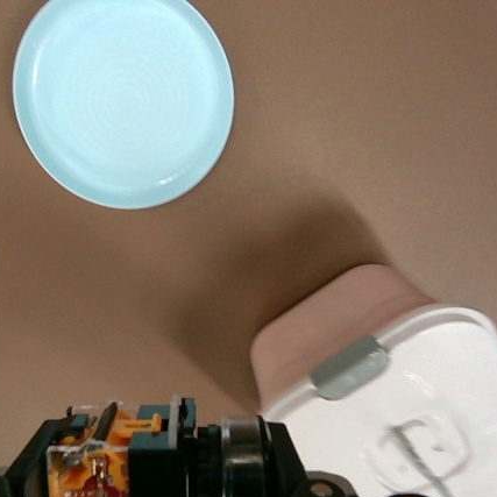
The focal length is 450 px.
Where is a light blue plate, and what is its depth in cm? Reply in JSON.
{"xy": [122, 82], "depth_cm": 38.9}
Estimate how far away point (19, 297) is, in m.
0.48
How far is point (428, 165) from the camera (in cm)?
46.5
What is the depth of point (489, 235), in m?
0.51
